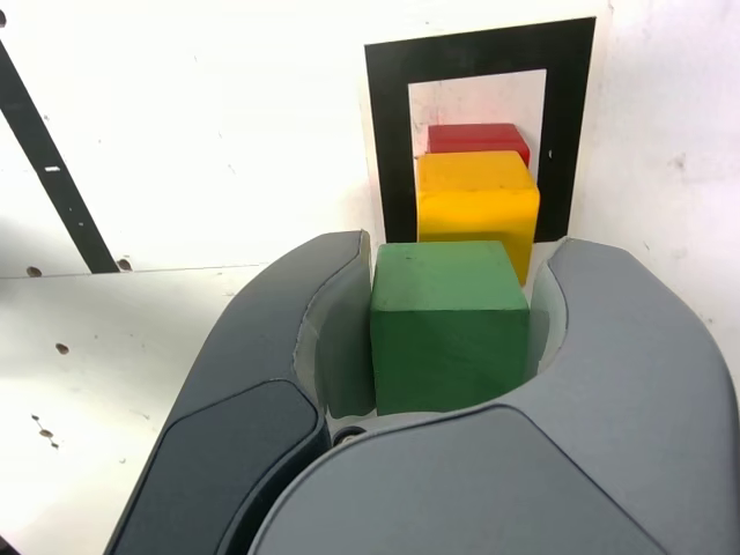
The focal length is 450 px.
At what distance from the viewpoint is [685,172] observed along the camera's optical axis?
218 millimetres

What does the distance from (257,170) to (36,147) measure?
120mm

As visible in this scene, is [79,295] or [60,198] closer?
[60,198]

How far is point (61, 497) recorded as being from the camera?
448 mm

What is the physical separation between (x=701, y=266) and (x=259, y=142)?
247 mm

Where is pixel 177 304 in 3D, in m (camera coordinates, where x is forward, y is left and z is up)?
(0.292, 0.123, -0.017)

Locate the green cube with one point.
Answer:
(449, 323)

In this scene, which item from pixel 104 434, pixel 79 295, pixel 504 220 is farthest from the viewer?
pixel 104 434

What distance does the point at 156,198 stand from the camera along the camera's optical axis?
0.25 m

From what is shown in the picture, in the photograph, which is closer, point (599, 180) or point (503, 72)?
point (503, 72)

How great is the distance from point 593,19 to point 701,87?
5.9cm

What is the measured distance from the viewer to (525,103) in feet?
0.68

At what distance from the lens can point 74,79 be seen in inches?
8.57

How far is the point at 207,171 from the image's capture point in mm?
239

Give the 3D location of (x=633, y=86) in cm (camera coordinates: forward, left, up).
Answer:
(19.9, -11.9, 8.6)

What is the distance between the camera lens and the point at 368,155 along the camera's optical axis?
0.744 ft

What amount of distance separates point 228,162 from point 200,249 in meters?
0.06

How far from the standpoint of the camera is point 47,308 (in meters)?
0.30
